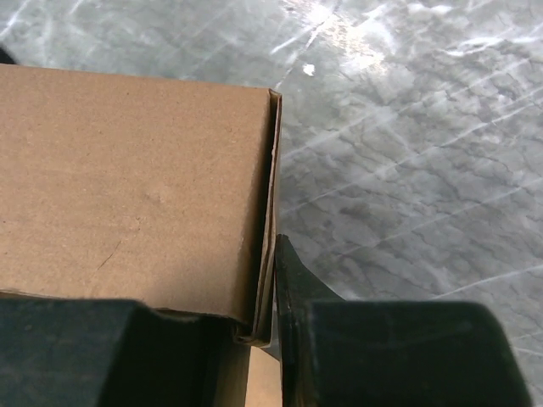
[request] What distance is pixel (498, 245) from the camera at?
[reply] That's 16.4 centimeters.
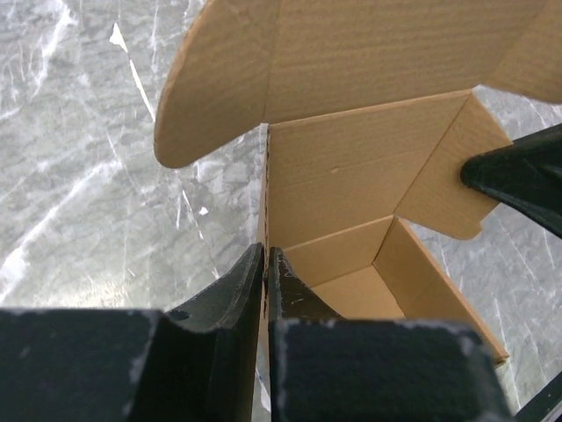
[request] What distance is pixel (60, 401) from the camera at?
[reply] That's 2.9 centimeters.
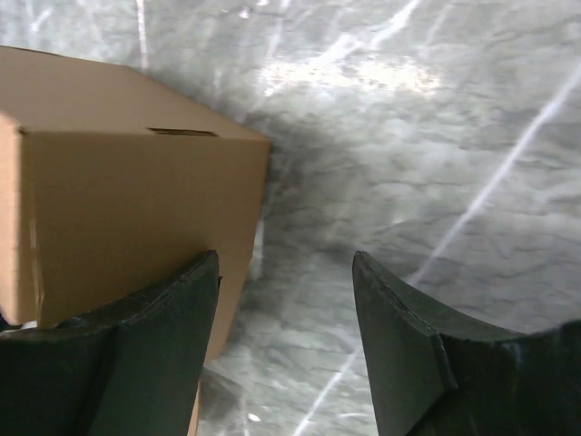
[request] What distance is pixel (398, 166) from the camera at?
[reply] That's 14.1 centimeters.
